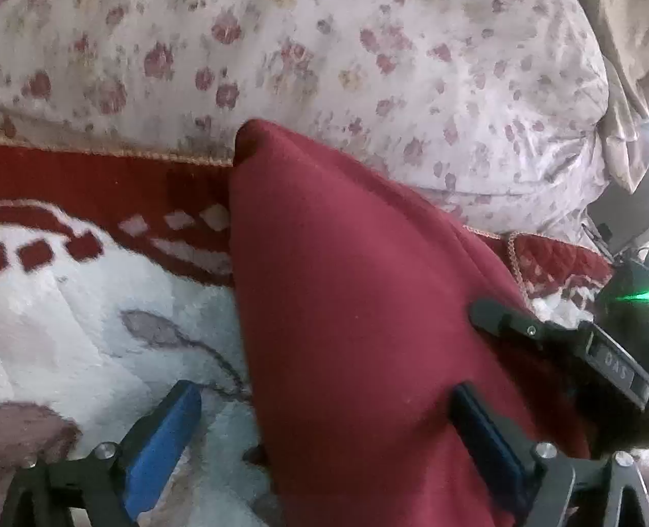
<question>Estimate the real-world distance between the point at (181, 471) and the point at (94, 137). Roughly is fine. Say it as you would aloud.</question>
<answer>Ten inches</answer>
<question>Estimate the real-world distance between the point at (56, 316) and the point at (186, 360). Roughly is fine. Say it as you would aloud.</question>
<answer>Three inches</answer>
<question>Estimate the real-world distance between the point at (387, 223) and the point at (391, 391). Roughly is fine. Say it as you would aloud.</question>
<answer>Four inches</answer>
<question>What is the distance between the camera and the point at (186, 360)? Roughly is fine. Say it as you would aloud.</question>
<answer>Five inches</answer>
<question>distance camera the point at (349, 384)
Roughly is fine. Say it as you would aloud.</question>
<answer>Four inches</answer>
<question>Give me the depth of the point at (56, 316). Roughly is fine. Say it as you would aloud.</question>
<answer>Four inches</answer>
